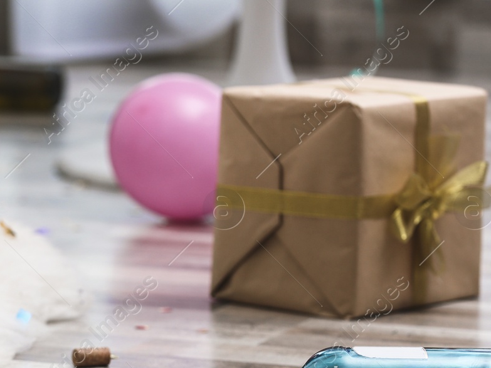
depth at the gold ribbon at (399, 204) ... 202 cm
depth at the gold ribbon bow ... 203 cm
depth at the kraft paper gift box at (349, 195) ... 200 cm
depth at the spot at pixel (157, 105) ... 257 cm
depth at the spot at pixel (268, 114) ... 204 cm
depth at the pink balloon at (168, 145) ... 253 cm
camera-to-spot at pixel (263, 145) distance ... 205 cm
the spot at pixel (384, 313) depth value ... 206 cm
